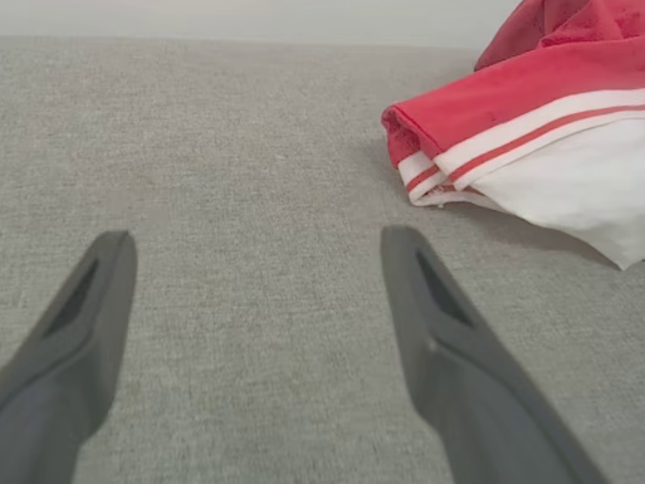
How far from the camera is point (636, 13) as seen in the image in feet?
1.025

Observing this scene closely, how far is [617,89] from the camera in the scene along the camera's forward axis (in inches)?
11.18

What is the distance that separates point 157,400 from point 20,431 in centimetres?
12.3

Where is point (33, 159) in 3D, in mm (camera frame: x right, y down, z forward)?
(-127, -36, 259)

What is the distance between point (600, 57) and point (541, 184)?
3.20 inches

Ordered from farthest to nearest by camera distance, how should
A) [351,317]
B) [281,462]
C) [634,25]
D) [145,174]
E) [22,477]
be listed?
[634,25], [145,174], [351,317], [281,462], [22,477]

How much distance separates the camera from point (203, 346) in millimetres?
204

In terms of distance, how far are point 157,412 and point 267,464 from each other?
3.6cm

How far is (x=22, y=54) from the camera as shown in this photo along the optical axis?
0.351 metres

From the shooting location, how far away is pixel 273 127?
12.07 inches

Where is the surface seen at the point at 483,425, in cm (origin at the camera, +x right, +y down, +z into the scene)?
(1.8, 2.0, 7.2)

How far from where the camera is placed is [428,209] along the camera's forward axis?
274 mm

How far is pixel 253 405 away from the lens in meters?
0.192

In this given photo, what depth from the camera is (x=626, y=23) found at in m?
0.312

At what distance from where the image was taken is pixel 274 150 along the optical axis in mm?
291

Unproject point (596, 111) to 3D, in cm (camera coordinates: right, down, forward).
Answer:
(12.0, -5.8, 27.5)

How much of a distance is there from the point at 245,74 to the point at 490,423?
12.61 inches

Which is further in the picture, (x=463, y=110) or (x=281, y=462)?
(x=463, y=110)

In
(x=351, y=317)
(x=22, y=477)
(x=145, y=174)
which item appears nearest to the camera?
(x=22, y=477)

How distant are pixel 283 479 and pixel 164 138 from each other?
17.0 cm

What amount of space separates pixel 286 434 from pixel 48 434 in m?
0.123

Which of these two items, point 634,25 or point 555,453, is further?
point 634,25

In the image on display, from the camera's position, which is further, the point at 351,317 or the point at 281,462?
the point at 351,317
